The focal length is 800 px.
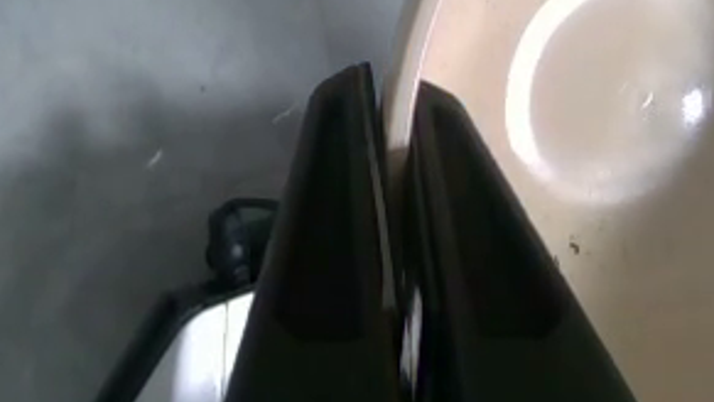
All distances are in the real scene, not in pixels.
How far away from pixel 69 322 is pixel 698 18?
0.630 meters

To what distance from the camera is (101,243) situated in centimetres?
68.2

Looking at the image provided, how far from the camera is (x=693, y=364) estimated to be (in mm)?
168

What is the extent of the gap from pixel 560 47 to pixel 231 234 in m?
0.402

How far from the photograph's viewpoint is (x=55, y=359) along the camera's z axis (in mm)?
695

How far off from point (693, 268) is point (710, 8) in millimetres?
55

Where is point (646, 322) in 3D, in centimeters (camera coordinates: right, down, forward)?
(6.1, 2.5, 17.3)

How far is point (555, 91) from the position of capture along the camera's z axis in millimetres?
168

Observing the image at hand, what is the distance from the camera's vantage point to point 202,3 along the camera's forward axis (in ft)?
2.202

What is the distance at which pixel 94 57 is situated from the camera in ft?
2.121

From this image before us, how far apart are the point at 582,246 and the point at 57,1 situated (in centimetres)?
56.3

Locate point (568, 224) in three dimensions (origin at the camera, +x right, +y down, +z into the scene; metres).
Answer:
(0.045, 0.005, 0.175)

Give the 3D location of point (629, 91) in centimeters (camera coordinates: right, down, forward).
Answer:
(5.8, -2.4, 17.1)

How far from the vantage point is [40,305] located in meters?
0.677

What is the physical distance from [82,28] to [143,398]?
1.020 ft

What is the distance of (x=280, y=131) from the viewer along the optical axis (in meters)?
0.723

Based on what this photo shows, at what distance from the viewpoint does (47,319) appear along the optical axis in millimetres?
682
